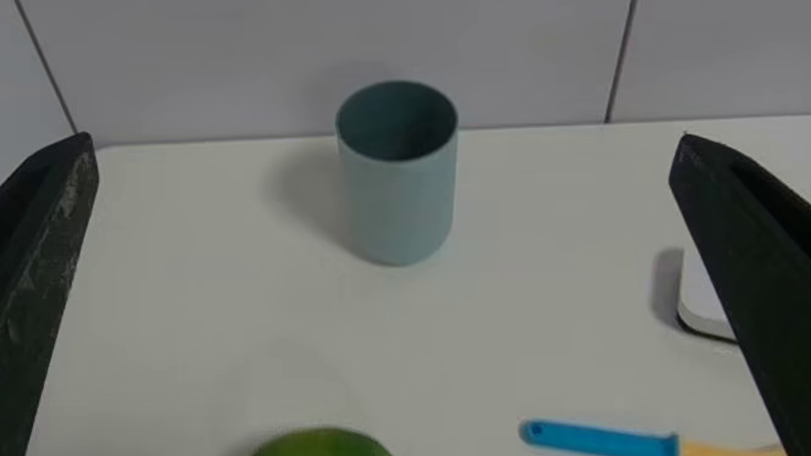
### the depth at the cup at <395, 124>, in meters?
0.496 m.

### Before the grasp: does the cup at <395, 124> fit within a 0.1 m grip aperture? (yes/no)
Yes

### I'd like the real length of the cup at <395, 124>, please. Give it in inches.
Looks like 4.6 in.

